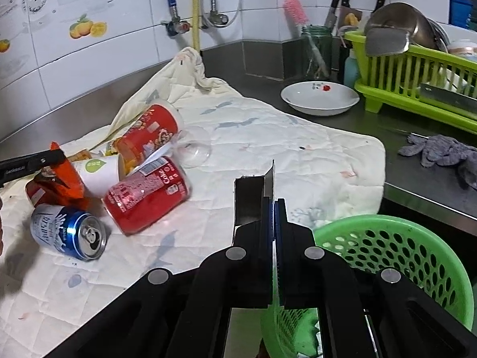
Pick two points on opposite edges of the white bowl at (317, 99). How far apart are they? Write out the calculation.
Physical span ≈ 18.4 cm
Edges: (282, 98), (359, 98)
Span in pixels = 359 − 282 = 77 px
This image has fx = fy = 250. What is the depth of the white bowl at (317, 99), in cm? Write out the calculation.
Distance = focal length × physical span ÷ span in pixels = 250 × 18.4 ÷ 77 = 59.7 cm
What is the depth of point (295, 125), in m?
0.480
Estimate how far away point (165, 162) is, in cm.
29.7
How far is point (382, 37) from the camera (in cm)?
42.4
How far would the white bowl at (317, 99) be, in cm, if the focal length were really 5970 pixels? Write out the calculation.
Distance = focal length × physical span ÷ span in pixels = 5970 × 18.4 ÷ 77 = 1426.6 cm
